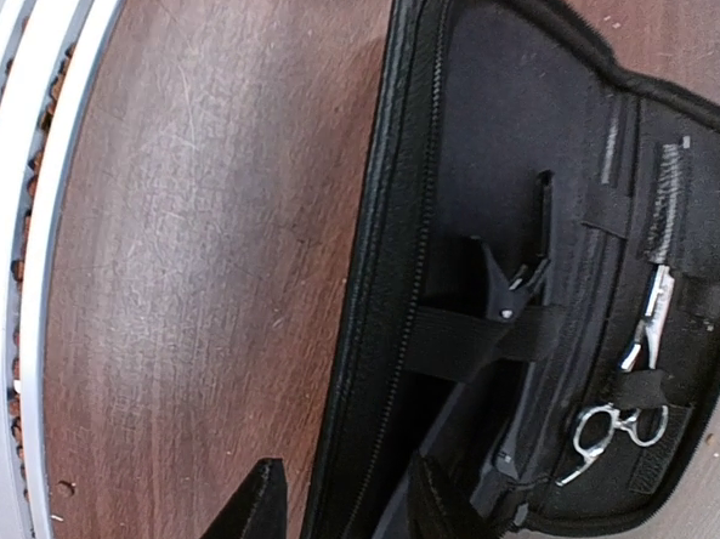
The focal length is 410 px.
The lateral shift required before the jaws line up with the strapped scissors is 13.3 centimetres right.
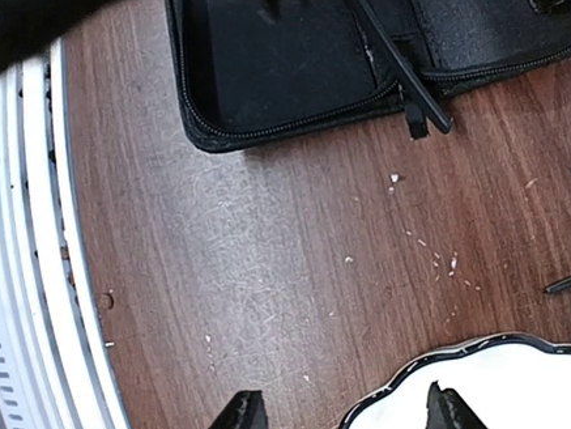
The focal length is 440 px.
The lateral shift required before the jaws line up with the black case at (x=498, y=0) is 7.5 centimetres right.
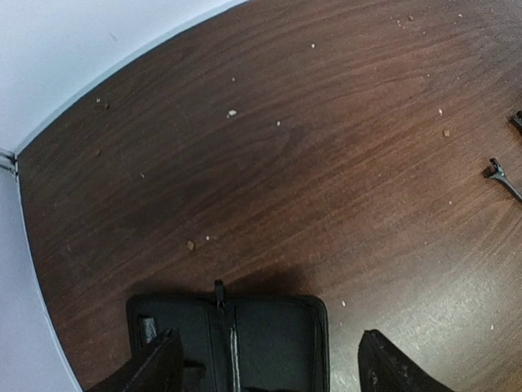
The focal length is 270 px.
The lateral shift required before the jaws line up with the black case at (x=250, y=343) is 1.9 centimetres left.
